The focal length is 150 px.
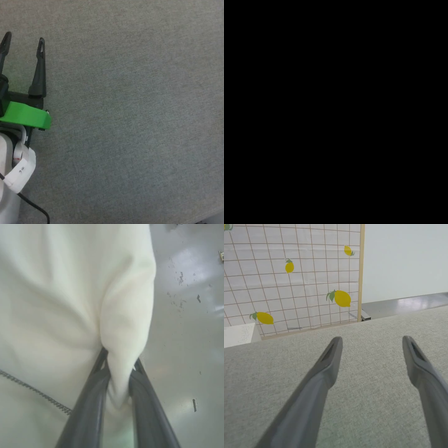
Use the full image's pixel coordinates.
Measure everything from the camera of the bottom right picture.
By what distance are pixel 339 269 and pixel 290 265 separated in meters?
0.191

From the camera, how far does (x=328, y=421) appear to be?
12.3cm

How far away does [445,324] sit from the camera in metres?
0.234

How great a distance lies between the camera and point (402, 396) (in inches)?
5.19

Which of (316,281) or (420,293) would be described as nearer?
(316,281)

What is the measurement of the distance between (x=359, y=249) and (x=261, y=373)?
0.645 metres

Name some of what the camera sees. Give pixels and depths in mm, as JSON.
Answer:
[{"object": "white panel", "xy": [422, 258], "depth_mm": 928}, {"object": "lemon-print screen", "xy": [292, 286], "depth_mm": 658}]

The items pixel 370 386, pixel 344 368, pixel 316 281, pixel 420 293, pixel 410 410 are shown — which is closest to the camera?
pixel 410 410

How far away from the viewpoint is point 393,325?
24.4 centimetres

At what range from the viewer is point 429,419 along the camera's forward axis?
67 millimetres

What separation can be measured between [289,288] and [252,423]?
605 millimetres

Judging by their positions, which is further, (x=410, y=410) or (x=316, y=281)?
(x=316, y=281)

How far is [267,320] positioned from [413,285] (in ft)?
3.126

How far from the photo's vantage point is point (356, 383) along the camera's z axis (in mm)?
150

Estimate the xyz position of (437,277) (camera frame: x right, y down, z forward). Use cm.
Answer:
(78.7, -46.0, 105.3)

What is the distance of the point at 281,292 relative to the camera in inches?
25.99

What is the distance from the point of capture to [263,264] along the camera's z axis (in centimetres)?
59.0
